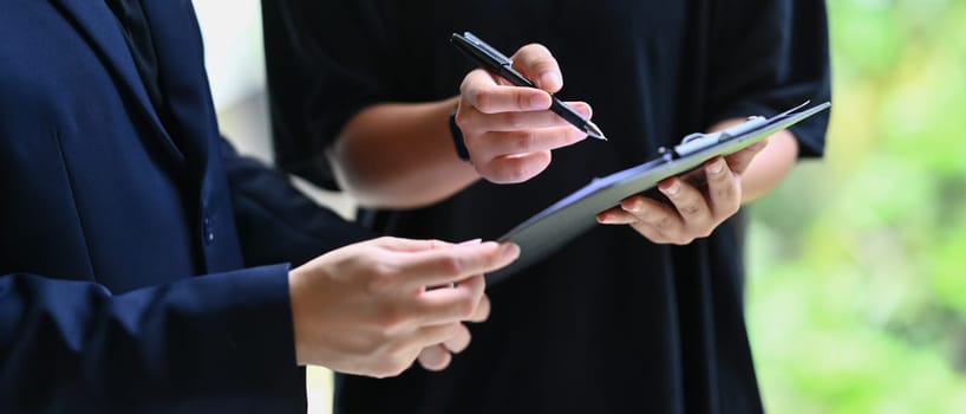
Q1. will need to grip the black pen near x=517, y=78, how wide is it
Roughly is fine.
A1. 9mm

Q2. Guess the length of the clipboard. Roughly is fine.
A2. 269mm

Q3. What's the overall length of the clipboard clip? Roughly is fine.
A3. 111mm

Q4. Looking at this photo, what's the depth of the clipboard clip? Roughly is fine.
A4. 1075mm

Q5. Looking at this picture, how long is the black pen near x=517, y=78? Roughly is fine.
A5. 142mm

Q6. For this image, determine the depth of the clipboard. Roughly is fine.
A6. 1060mm

